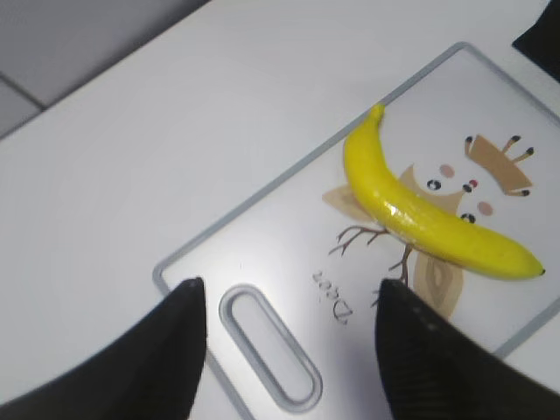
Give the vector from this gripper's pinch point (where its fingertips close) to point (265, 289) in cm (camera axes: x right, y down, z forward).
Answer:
(-1.6, 4.4, 23.5)

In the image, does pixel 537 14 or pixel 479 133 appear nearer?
pixel 479 133

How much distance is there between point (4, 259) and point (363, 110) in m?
0.351

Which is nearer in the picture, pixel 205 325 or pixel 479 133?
pixel 205 325

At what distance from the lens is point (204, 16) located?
44.7cm

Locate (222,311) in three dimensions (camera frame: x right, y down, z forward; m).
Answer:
(-0.049, 0.094, 0.351)

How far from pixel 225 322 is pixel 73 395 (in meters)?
0.293

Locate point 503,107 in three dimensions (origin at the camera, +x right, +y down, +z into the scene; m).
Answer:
(0.196, -0.079, 0.384)

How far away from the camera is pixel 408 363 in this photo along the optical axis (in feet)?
0.316

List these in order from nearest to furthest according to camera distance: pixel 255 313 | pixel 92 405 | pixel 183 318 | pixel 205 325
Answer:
pixel 92 405 < pixel 183 318 < pixel 205 325 < pixel 255 313

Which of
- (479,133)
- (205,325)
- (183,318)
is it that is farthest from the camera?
(479,133)

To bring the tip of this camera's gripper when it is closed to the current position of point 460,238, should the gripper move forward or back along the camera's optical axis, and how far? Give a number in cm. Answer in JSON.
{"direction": "forward", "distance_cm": 19.9}

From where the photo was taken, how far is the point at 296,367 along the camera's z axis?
33.9 centimetres

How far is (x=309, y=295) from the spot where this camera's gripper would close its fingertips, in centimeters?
23.6

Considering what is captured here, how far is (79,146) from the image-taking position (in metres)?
0.414

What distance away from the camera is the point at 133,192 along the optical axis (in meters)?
0.395

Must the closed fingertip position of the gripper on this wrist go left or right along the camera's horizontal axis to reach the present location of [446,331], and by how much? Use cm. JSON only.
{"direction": "right", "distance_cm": 3.2}

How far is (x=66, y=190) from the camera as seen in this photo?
402 millimetres

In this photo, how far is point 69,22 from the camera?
1.251 ft

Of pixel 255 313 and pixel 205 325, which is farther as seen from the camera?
pixel 255 313

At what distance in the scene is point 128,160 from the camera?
406 millimetres

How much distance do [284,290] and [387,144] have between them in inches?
6.14

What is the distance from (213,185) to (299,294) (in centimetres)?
12.4

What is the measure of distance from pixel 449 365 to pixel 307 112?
344 millimetres

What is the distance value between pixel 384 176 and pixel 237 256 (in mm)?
139

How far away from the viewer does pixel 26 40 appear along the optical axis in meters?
0.368

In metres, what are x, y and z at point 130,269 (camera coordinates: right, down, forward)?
(-0.132, 0.064, 0.375)
